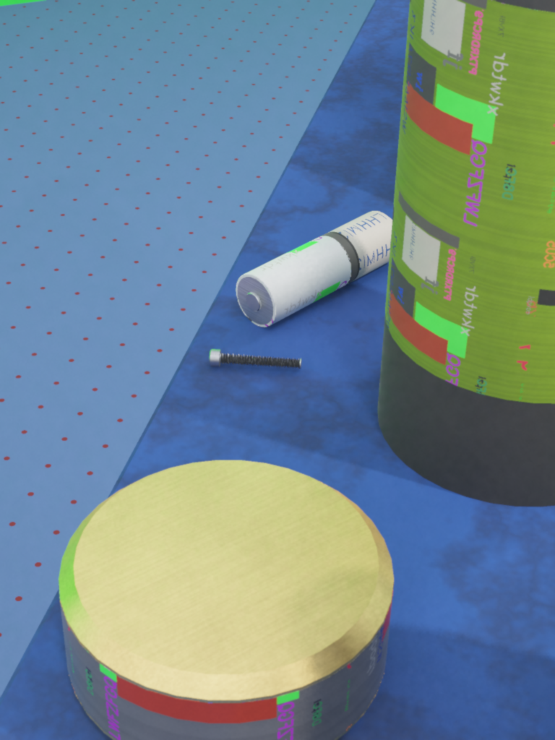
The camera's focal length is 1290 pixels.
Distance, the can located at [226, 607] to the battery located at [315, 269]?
Around 7.5 inches.

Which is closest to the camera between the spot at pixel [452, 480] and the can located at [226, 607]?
The can located at [226, 607].

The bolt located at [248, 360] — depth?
Around 17.7 inches.

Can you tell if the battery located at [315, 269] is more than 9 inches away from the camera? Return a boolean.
True

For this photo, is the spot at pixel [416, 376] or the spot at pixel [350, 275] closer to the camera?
The spot at pixel [416, 376].

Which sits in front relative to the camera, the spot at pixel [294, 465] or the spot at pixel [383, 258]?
The spot at pixel [294, 465].

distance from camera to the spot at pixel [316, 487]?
Around 13.7 inches.

